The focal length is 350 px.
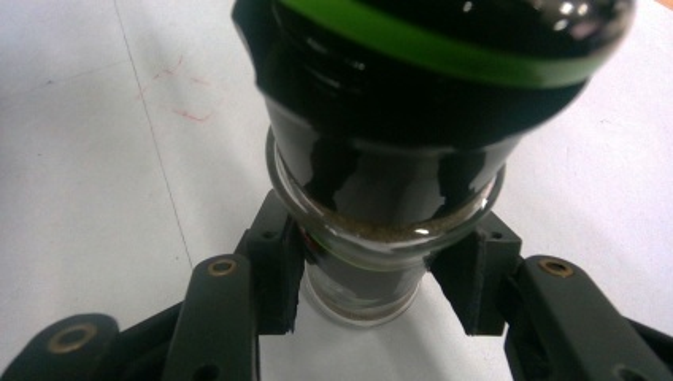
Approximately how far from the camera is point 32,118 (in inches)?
6.64

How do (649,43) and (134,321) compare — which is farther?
(649,43)

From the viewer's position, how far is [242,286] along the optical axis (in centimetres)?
6.1

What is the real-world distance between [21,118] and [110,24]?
7.6 cm

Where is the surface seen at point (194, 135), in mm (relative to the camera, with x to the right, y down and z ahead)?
(-67, -26, 162)

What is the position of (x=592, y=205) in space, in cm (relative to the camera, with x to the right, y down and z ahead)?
(10.5, 0.6, 14.0)

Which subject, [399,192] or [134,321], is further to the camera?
[134,321]

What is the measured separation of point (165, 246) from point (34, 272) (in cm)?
4.9

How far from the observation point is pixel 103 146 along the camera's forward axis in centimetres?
16.0

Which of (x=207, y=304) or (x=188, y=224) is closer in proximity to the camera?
(x=207, y=304)

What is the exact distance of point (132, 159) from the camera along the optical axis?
6.13 inches

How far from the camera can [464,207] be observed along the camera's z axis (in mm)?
58

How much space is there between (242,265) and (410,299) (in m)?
0.069

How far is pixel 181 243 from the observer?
0.443 ft

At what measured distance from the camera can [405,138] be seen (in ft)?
0.134

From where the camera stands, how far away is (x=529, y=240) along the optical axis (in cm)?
13.3

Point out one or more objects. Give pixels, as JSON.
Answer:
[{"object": "jar", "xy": [381, 159]}]
